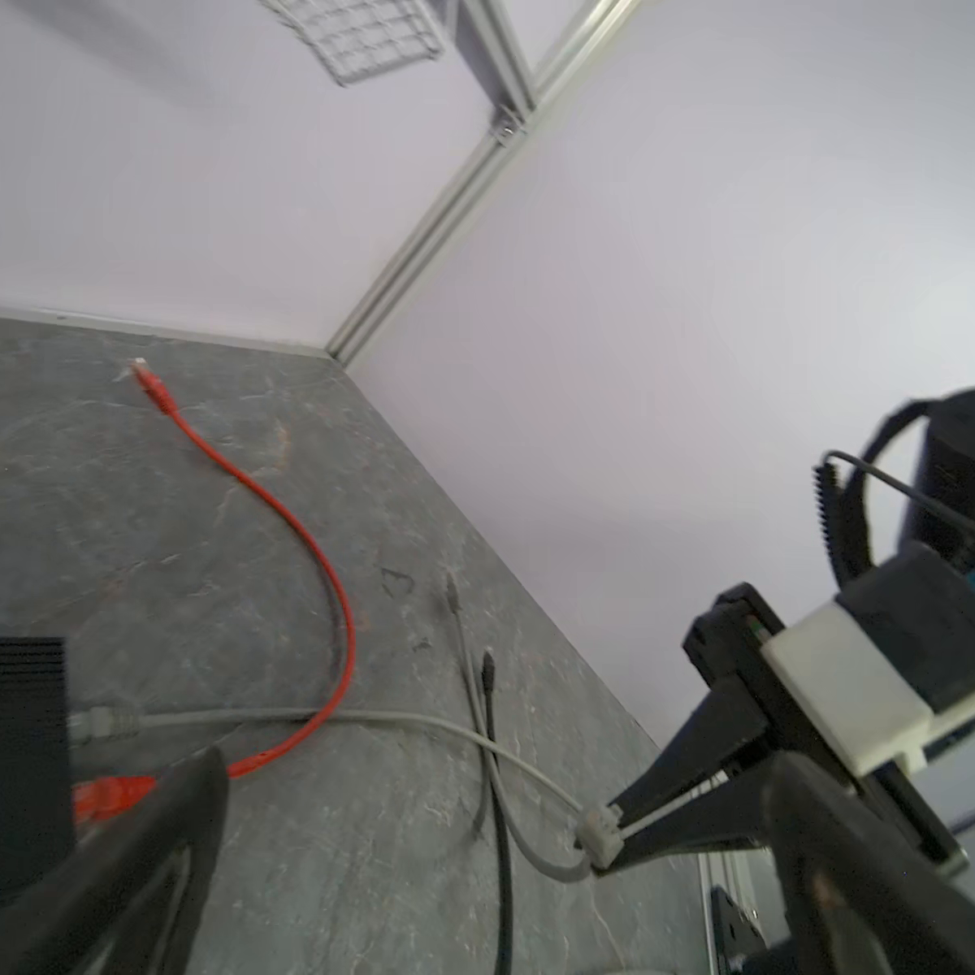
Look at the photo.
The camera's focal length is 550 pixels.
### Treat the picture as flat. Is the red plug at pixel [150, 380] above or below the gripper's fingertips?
above

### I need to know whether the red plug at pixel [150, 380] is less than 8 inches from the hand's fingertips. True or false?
false

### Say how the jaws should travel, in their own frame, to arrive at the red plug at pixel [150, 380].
left: 10.0 inches, down: 1.5 inches, forward: 14.0 inches

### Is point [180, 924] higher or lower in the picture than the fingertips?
lower

